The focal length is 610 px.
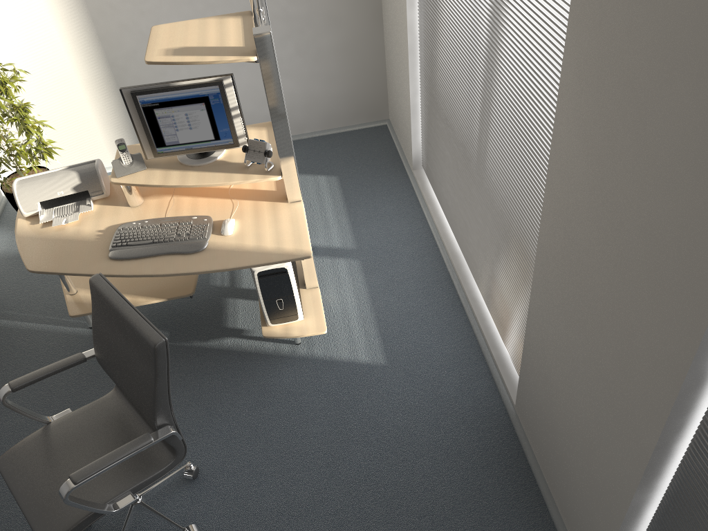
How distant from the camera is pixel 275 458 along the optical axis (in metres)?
2.79

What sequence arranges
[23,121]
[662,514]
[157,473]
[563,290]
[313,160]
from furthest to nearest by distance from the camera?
[313,160] > [23,121] > [157,473] > [563,290] > [662,514]

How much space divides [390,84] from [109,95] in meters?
2.04

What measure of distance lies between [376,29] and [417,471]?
123 inches

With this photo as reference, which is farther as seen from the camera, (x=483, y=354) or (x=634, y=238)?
(x=483, y=354)

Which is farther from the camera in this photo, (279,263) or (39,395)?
(39,395)

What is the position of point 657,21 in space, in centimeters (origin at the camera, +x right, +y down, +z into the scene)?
(62, -50, 125)

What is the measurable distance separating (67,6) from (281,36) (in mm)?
1389

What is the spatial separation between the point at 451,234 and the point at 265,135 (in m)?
1.29

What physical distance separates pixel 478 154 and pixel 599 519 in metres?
1.61

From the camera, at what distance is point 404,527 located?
2.50 meters

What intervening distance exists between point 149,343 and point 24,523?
1.36m

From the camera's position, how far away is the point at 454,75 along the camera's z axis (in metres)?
3.04

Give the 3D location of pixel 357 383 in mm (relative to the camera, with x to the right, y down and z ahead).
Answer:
(19, 587, 3055)

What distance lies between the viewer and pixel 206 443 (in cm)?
289

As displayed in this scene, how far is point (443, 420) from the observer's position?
2.85 meters

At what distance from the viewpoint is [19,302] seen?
375 centimetres

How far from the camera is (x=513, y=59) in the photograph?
223 cm

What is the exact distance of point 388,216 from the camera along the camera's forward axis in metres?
4.02

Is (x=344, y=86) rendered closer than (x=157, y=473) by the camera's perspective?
No

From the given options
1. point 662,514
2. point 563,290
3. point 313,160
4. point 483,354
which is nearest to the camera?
point 662,514

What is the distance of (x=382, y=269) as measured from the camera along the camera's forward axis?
3652mm

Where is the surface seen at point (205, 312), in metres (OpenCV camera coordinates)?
(-0.86, 0.27, 3.53)
